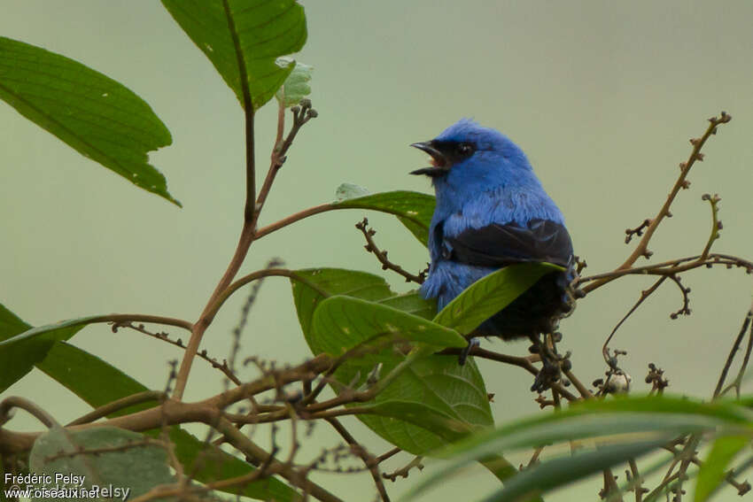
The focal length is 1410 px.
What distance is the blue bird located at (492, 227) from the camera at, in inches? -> 20.0 inches
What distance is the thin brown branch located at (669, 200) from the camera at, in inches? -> 16.5 inches
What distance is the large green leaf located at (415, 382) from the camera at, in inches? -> 15.4 inches
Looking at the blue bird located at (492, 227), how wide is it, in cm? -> 5.0 centimeters
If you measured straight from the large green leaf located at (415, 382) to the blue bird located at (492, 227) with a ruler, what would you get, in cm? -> 13.1 centimeters
